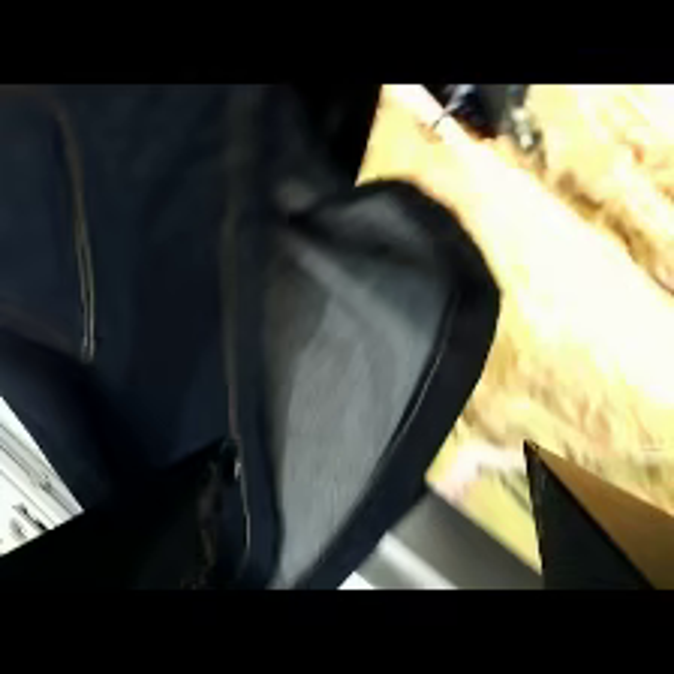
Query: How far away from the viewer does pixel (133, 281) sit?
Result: 31.6 centimeters
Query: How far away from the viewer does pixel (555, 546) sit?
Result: 14.5 centimeters
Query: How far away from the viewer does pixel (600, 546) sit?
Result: 12.5 centimeters
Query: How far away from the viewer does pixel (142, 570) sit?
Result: 11.9 centimeters
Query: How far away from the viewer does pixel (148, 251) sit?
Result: 30.6 centimeters
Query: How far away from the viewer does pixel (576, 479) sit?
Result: 14.0 centimeters
